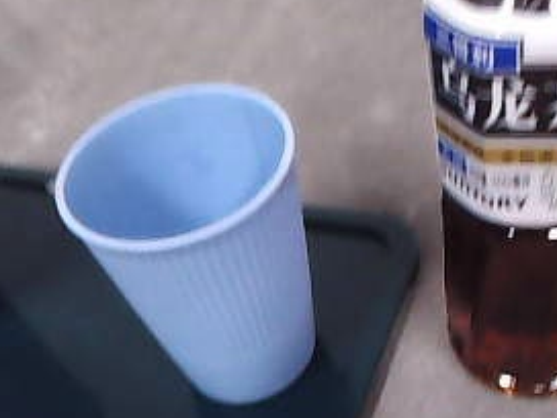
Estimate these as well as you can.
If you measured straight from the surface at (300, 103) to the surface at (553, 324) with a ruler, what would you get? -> 23 centimeters
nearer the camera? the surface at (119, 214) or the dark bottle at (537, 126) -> the dark bottle at (537, 126)
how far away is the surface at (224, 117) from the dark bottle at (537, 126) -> 13 centimeters
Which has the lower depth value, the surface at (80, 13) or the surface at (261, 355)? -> the surface at (261, 355)
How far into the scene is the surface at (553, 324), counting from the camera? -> 32 centimeters
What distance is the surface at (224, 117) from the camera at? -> 35 centimeters
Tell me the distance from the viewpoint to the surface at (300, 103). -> 50 centimeters
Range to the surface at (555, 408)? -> 34 centimeters
